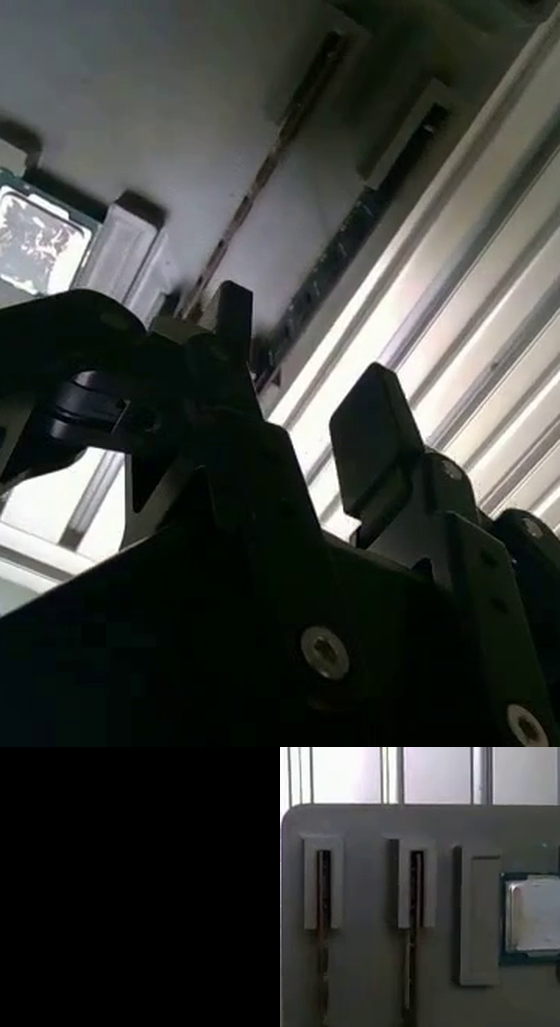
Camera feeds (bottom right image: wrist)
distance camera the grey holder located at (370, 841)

~23.2 cm

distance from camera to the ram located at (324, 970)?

~23.0 cm

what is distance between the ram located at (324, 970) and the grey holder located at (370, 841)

~5.7 cm

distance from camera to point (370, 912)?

~23.4 cm

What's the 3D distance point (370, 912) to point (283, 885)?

~3.8 cm

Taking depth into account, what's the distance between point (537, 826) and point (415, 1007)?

~9.3 cm

